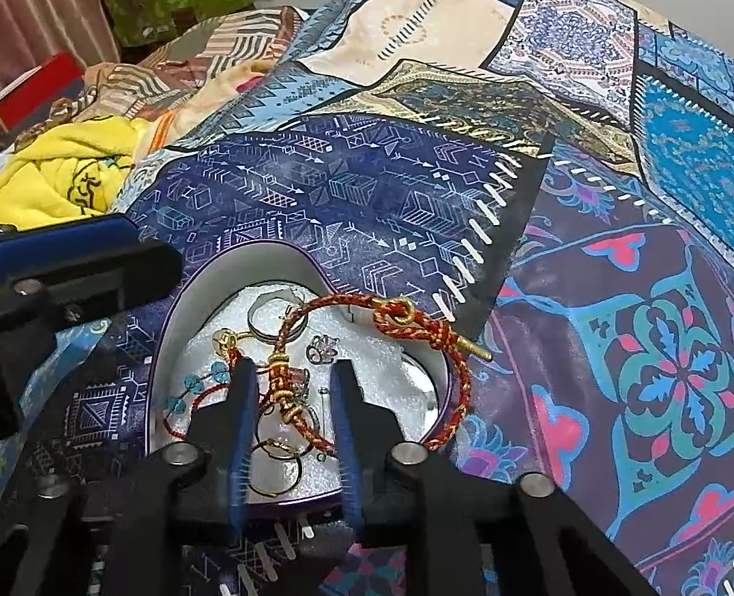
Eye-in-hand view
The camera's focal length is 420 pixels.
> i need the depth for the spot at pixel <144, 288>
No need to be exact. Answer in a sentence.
In camera coordinates, the spot at pixel <144, 288> has a depth of 11 centimetres.
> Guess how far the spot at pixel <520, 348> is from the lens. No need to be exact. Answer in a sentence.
The depth of the spot at pixel <520, 348> is 16 centimetres.
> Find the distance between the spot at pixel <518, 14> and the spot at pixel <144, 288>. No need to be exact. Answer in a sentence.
Going straight from the spot at pixel <518, 14> to the spot at pixel <144, 288> covers 56 centimetres.
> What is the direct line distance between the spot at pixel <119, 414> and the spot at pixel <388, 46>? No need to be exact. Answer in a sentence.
The estimated distance from the spot at pixel <388, 46> to the spot at pixel <119, 414> is 44 centimetres.
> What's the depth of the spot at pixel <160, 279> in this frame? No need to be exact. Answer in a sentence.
The spot at pixel <160, 279> sits 11 centimetres from the camera.
